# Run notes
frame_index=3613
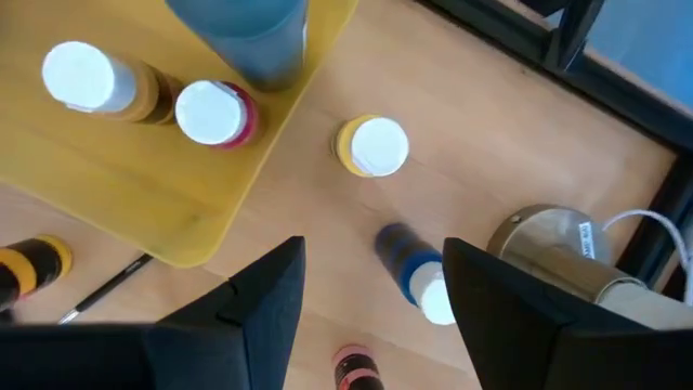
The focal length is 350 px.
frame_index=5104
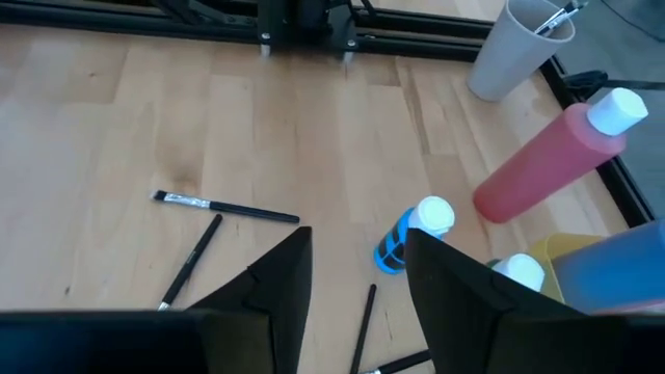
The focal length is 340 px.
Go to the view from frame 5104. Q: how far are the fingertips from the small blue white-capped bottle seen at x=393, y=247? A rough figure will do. 0.17 metres
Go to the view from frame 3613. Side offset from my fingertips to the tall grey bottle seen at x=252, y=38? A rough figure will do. Left by 0.04 metres
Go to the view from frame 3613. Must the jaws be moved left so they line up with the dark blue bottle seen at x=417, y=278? No
